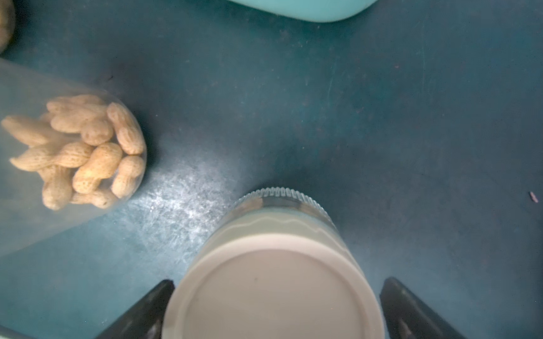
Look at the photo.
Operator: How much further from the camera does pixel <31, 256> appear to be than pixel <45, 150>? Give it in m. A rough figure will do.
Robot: 0.04
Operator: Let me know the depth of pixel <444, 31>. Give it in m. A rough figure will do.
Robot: 0.13
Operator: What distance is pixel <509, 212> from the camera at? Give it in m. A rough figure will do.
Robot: 0.15
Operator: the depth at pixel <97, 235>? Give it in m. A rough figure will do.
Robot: 0.15
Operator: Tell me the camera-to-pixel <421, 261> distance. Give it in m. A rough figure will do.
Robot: 0.15
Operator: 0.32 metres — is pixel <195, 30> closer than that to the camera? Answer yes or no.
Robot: yes
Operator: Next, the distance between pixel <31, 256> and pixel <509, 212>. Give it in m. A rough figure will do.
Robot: 0.34
